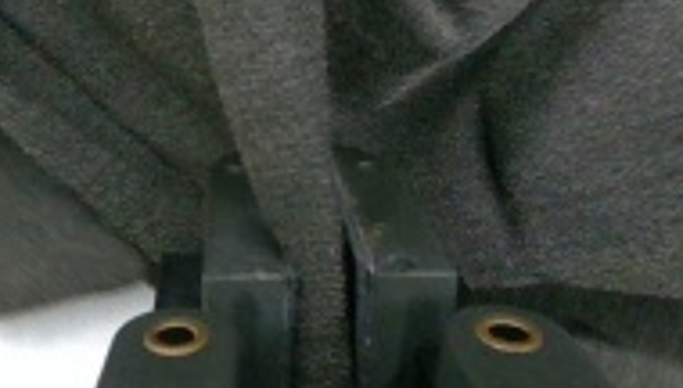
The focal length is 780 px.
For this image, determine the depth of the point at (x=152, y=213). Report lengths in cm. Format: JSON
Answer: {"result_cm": 12.8}
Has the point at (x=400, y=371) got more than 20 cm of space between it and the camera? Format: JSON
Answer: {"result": false}
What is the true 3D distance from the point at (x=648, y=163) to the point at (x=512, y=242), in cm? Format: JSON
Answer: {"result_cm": 2.7}
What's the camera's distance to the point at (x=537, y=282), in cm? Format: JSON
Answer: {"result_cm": 15.0}
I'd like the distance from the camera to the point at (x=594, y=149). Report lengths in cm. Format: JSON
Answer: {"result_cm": 14.3}
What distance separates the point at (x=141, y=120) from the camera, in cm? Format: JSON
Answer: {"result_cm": 12.5}
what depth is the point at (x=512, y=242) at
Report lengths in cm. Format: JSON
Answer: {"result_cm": 14.8}
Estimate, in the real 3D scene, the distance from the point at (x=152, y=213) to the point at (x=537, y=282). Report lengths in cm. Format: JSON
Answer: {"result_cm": 7.1}
